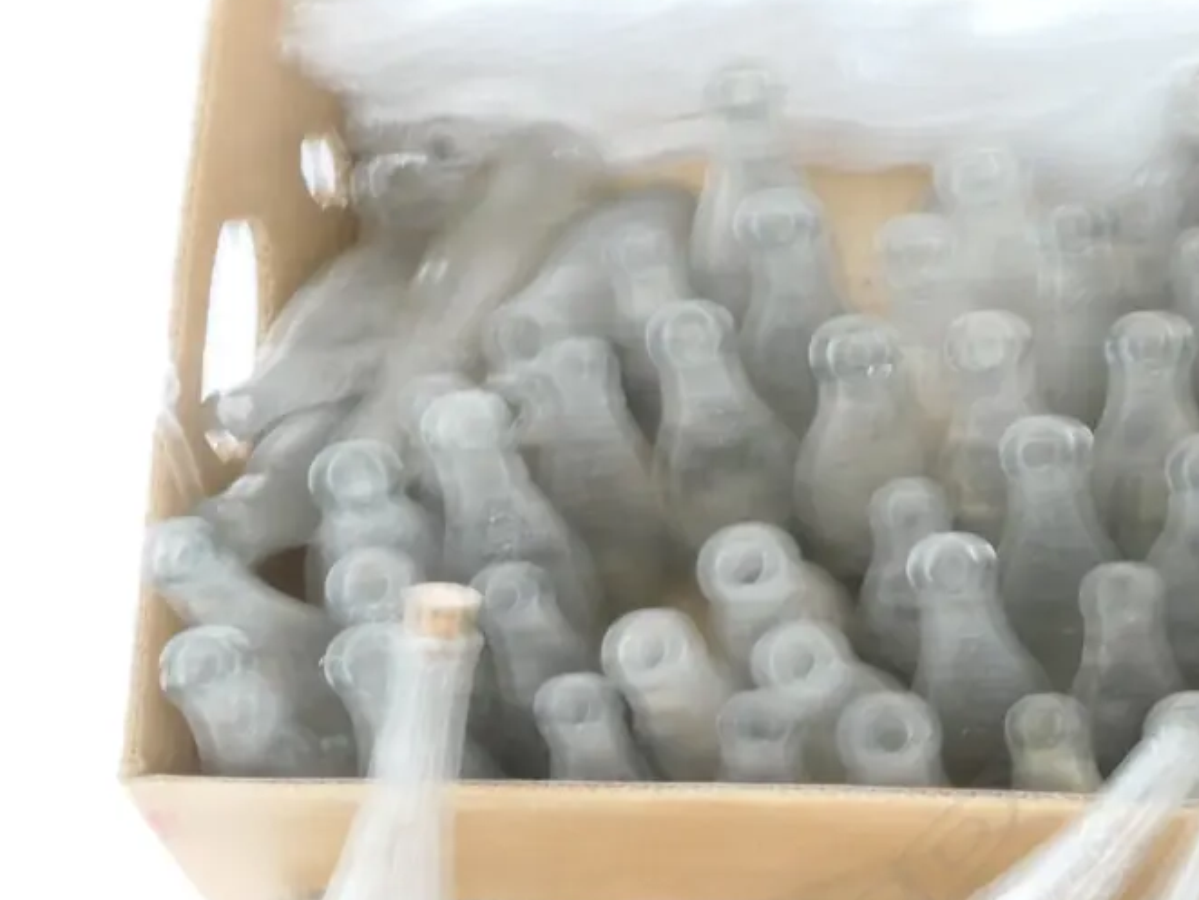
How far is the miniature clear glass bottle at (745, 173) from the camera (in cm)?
120.2
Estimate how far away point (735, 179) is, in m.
1.18
